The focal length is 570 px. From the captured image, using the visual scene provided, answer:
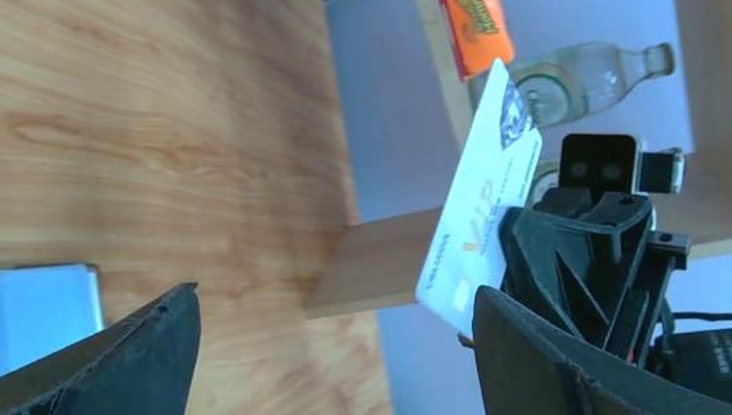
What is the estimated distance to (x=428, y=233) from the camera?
27.01 inches

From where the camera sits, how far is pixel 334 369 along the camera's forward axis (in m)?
0.643

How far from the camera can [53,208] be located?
329mm

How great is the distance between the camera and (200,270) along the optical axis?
449 millimetres

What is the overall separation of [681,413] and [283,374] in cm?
49.5

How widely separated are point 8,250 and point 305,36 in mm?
559

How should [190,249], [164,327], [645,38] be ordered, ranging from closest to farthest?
[164,327], [190,249], [645,38]

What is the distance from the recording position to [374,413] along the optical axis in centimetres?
73.0

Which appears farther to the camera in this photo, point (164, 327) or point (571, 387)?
point (164, 327)

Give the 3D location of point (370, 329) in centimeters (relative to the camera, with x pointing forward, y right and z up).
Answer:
(78.2, 0.6, -16.8)

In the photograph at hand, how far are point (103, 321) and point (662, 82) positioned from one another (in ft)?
2.360

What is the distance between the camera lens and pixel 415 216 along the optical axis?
748 millimetres

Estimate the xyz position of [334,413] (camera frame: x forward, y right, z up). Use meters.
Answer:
(0.619, -0.035, -0.226)

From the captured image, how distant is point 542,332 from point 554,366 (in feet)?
0.057

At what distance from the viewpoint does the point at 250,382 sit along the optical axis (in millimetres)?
480

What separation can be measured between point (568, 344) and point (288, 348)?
1.576 feet

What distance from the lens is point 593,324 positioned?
242mm

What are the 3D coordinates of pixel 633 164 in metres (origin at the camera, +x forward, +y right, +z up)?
(0.317, 0.145, 0.023)

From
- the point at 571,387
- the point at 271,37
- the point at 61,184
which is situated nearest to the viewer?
the point at 571,387

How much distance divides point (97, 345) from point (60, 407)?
1.05 inches

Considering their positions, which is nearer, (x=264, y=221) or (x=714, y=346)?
(x=714, y=346)

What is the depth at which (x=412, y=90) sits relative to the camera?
86.9 centimetres

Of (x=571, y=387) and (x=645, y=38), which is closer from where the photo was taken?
(x=571, y=387)
